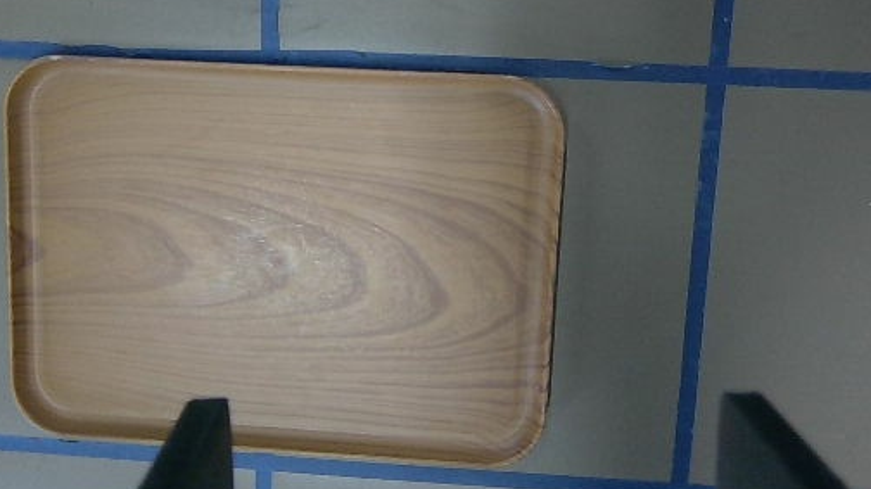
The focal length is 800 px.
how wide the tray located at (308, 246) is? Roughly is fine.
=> 31 centimetres
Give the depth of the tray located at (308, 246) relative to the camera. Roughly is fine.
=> 46 centimetres
